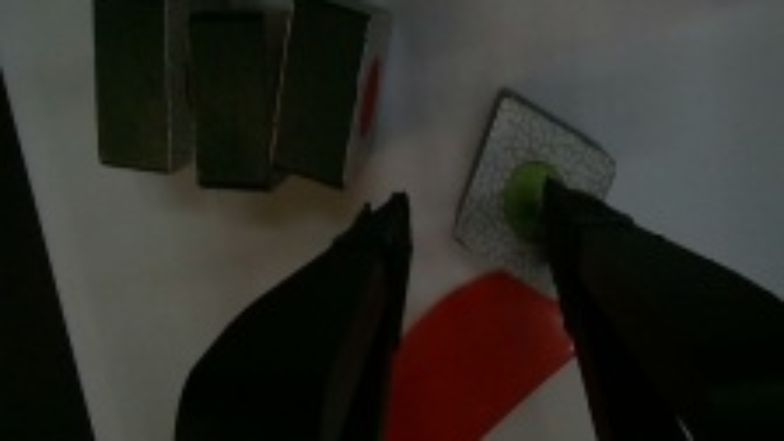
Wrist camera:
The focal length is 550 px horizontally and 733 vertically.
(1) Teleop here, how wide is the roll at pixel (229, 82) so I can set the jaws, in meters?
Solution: 0.024 m.
